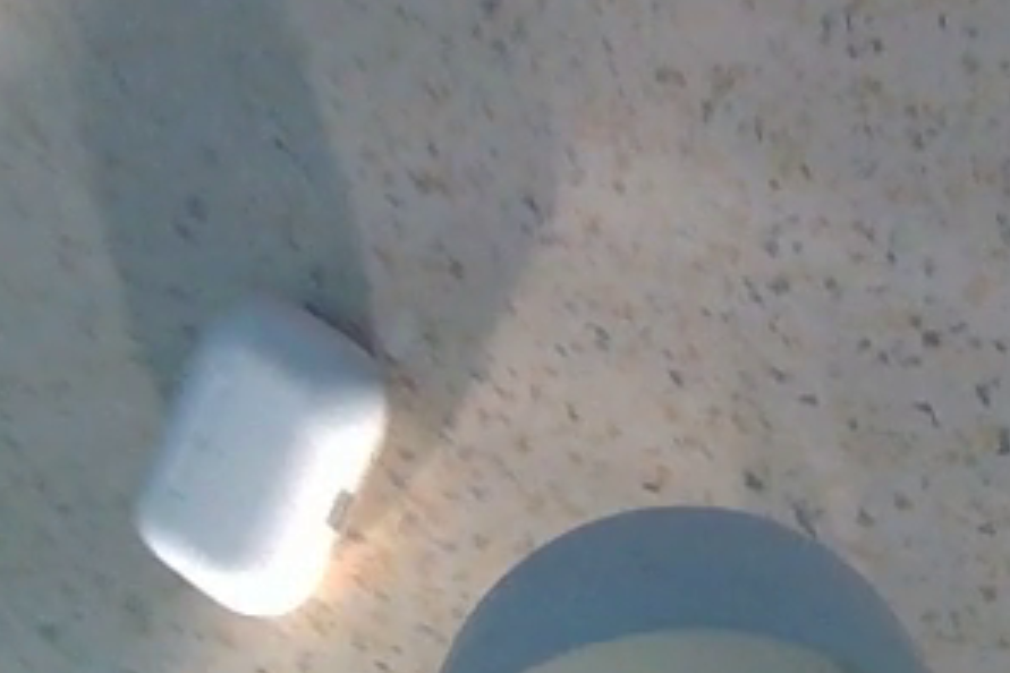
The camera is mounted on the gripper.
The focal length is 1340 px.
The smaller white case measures 4.1 cm across.
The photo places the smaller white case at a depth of 25.6 cm.
